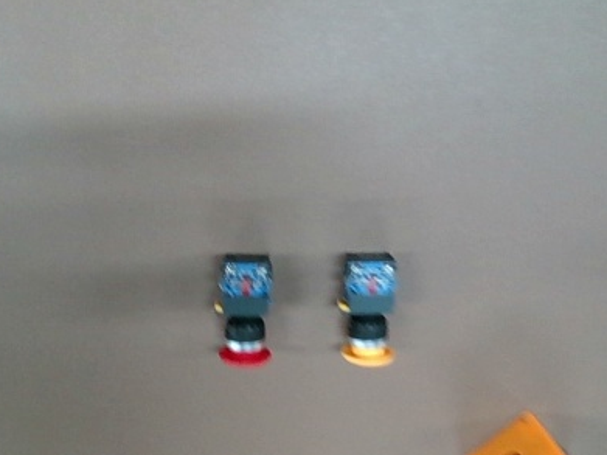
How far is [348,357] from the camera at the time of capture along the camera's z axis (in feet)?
1.403

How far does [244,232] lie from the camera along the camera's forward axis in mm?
430

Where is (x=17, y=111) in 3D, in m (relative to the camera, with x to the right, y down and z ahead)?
(-0.190, -0.077, 0.408)

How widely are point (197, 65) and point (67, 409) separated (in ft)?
0.914

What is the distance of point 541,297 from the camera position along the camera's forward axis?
446 millimetres

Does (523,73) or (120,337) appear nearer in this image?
(523,73)

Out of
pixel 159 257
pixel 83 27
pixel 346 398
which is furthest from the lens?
pixel 346 398

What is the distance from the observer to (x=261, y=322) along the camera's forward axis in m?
0.433

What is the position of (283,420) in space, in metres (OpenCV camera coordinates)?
(-0.016, 0.153, 0.466)

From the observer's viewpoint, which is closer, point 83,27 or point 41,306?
point 83,27

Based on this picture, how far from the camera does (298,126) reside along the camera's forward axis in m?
0.414

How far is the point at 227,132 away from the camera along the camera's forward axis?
16.31 inches

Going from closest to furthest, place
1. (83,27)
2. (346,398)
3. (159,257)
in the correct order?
(83,27) → (159,257) → (346,398)

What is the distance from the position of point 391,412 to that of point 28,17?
0.379m

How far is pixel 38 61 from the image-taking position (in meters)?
0.401

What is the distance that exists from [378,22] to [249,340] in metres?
0.230

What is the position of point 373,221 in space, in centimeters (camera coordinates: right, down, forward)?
(5.0, -0.4, 43.0)

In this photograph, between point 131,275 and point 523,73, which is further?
point 131,275

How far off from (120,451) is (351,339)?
212 mm

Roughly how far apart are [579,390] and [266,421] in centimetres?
25.1

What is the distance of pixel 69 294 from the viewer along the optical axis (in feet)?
1.436

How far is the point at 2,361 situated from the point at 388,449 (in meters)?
0.310

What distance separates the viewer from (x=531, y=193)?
0.428 m
